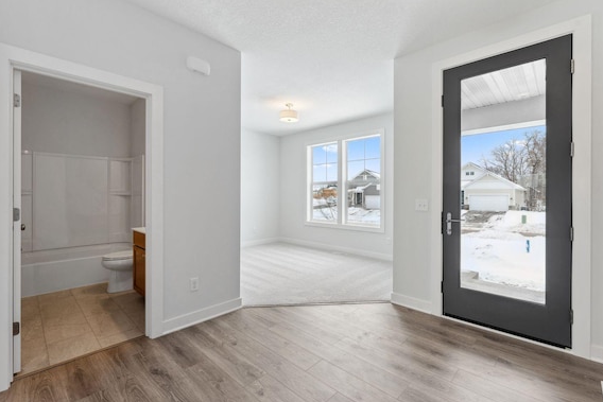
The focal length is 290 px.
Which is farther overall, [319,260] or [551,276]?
[319,260]

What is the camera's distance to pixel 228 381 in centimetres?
188

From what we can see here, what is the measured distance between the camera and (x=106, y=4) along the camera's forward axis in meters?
2.16

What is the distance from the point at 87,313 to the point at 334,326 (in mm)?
2488

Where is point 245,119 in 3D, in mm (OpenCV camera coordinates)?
(-1118, -1631, 5774)

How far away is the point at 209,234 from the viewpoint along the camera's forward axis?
283cm

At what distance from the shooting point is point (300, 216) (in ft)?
22.7

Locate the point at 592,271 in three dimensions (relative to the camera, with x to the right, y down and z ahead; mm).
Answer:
(2155, 519, 2198)

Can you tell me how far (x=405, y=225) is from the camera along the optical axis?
319 centimetres

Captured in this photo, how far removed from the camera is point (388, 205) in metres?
5.50

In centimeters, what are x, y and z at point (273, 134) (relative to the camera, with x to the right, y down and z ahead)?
(-69, -163, 708)

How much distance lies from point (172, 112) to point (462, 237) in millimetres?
2905

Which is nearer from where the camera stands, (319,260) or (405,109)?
(405,109)

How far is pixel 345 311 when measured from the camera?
3.05 m

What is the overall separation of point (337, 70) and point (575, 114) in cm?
233

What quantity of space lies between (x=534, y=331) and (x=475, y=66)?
2.35 m

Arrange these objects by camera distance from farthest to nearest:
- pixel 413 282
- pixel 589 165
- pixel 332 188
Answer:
pixel 332 188, pixel 413 282, pixel 589 165

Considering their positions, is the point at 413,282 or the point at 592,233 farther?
the point at 413,282

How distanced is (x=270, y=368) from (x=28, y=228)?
3.74 metres

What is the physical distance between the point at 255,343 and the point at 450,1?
315cm

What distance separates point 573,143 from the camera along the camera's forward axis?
2250 mm

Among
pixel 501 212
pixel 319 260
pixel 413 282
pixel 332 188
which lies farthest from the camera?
pixel 332 188

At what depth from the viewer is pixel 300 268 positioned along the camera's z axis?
4.69 m
